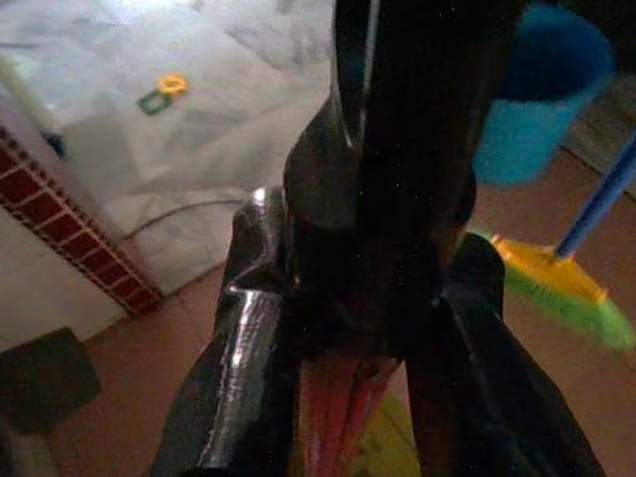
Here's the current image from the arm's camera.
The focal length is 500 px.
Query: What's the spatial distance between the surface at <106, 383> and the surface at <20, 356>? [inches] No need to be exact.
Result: 6 in
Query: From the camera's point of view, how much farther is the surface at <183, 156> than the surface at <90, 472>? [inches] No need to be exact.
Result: 13 in
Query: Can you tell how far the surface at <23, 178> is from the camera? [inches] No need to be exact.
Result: 25 in
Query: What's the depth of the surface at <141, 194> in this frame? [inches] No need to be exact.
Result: 44 in
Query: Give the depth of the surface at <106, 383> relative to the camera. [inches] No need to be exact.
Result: 36 in
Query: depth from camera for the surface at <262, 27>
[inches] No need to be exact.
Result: 53 in
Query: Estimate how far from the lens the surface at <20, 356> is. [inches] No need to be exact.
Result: 34 in
